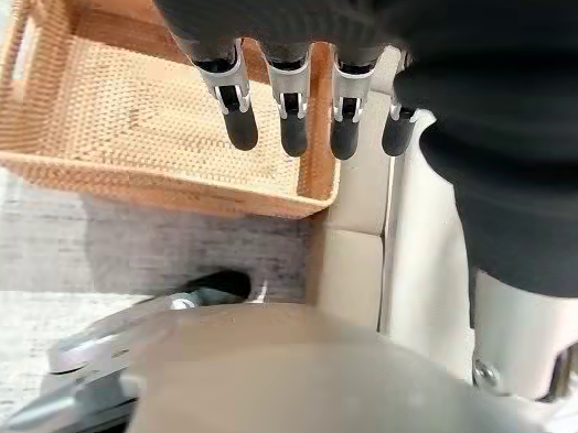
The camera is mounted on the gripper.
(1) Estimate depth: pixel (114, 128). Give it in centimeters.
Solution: 51.8 cm
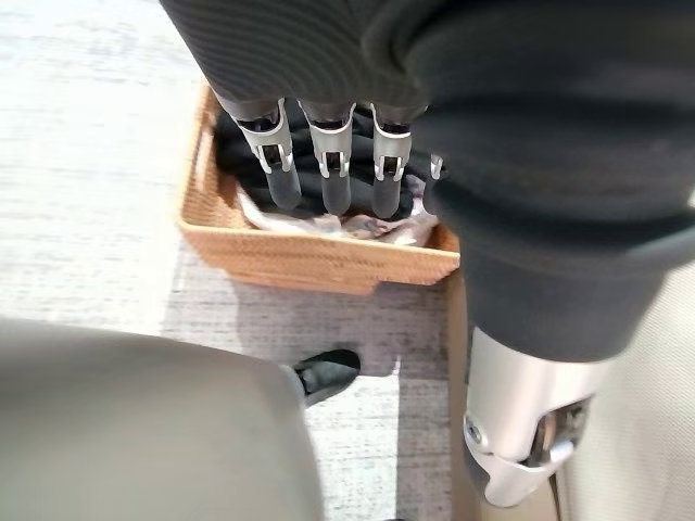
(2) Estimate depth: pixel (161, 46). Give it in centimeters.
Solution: 77.6 cm
